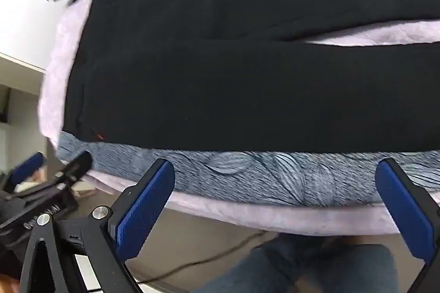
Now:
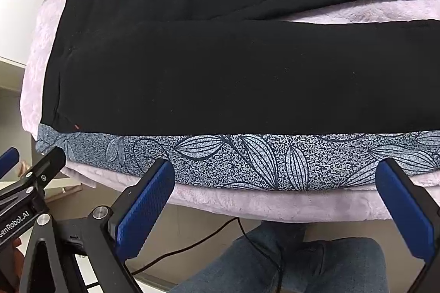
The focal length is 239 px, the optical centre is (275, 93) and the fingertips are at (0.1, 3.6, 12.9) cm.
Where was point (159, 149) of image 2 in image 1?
[188, 163]
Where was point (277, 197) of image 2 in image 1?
[303, 212]
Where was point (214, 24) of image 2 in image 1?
[243, 44]
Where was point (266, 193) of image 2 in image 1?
[292, 208]
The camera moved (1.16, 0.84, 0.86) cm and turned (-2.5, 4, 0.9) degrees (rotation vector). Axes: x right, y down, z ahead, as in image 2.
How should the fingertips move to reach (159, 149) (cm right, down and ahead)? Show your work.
In image 1: (188, 163)
Lens distortion: too large to triangulate
Depth ≈ 21.0 cm
Right of the camera ≈ -11.3 cm
Down from the camera ≈ 5.5 cm
From the fingertips = (right, down, depth) − fingertips = (-11.3, 5.5, 21.0) − (0.1, 3.6, 12.9) = (-11.4, 1.9, 8.1) cm
Would the fingertips close on that exact spot? no
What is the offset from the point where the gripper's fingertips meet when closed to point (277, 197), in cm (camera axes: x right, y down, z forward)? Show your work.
In image 1: (303, 212)
Lens distortion: too large to triangulate
Depth ≈ 20.4 cm
Right of the camera ≈ 0.2 cm
Down from the camera ≈ 9.6 cm
From the fingertips = (right, down, depth) − fingertips = (0.2, 9.6, 20.4) − (0.1, 3.6, 12.9) = (0.1, 6.0, 7.5) cm
Would the fingertips close on that exact spot? no
